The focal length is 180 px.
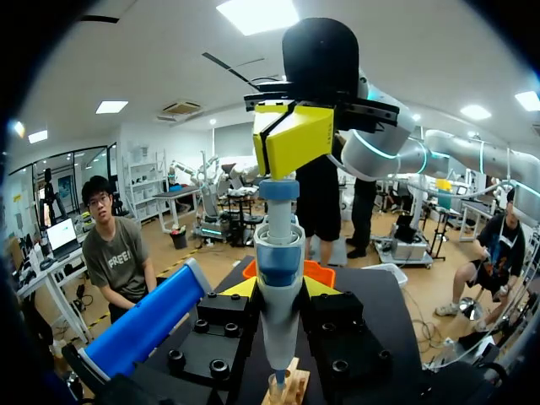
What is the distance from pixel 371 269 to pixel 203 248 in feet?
7.757

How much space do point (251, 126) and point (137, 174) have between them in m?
3.787

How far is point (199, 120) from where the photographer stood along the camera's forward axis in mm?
4198

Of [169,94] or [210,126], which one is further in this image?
[210,126]

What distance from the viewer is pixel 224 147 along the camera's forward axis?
19.293 ft

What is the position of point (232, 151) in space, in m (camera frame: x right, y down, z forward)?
(-1.585, -2.054, 5.824)

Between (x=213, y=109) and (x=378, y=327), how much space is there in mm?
4705

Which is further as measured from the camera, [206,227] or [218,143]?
[218,143]

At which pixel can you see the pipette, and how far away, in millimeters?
(278, 254), 78 millimeters

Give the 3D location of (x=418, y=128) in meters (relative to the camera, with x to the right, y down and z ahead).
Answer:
(4.343, -2.541, 3.817)

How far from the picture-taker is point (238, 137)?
18.433 feet

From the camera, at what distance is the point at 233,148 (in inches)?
227.59

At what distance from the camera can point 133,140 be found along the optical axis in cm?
312.4

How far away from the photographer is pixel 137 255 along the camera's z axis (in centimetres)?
85.2

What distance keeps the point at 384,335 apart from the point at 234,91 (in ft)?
12.350

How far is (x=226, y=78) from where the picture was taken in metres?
2.210

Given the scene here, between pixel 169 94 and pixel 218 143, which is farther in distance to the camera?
pixel 218 143

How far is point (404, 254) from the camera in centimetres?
170.7
